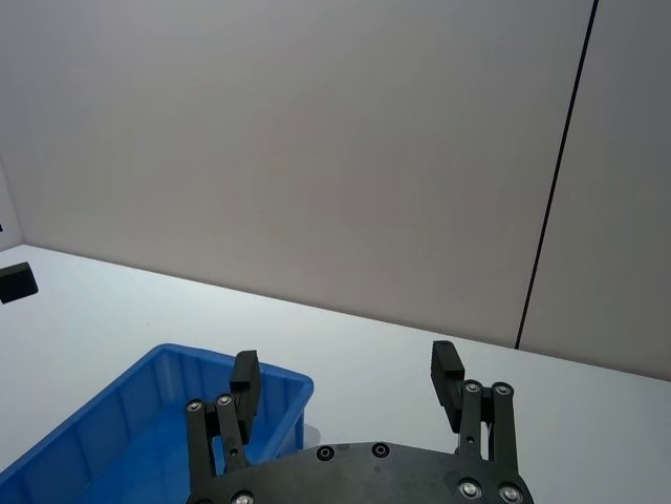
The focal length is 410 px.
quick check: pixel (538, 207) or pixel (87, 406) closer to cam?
pixel (87, 406)

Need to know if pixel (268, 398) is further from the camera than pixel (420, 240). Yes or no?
no

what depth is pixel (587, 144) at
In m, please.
0.449 m

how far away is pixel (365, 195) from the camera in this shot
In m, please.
0.565 m

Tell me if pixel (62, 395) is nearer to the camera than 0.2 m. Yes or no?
no

